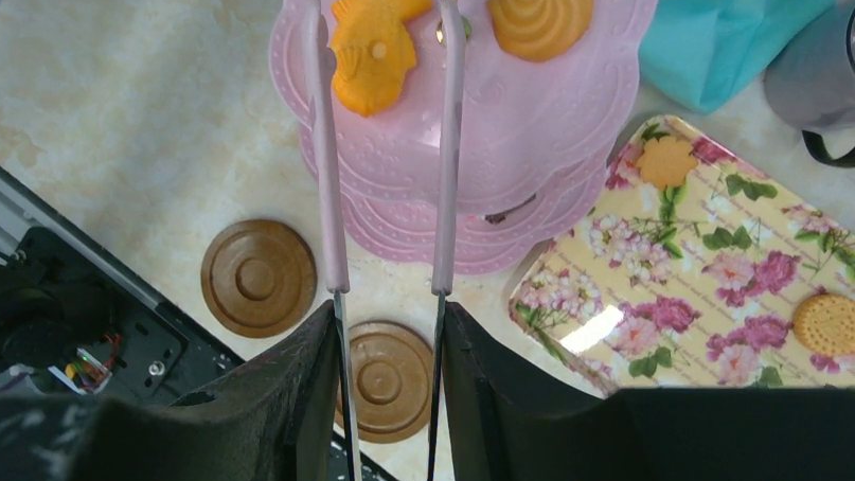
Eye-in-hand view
Q1. Which side of the biscuit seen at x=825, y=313 would you tap to send it toward the middle of the picture, right or left?
A1. right

Q2. To put the biscuit dead centre, is aiming the camera a bit more to the left the correct fix?
A2. no

Q3. Which is nearer the left edge of the frame, the orange fish-shaped cake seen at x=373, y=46 or the top tier?
A3. the orange fish-shaped cake

Q4. If a tracker's offset is estimated x minus true x (rightward positive), and it put the estimate on the orange fish-shaped cake when the truth was the top tier, is the offset positive or negative?
A4. negative

Q5. Pulling a blind down over this picture from the top, which disappears first: the biscuit or the orange fish-shaped cake?
A5. the orange fish-shaped cake

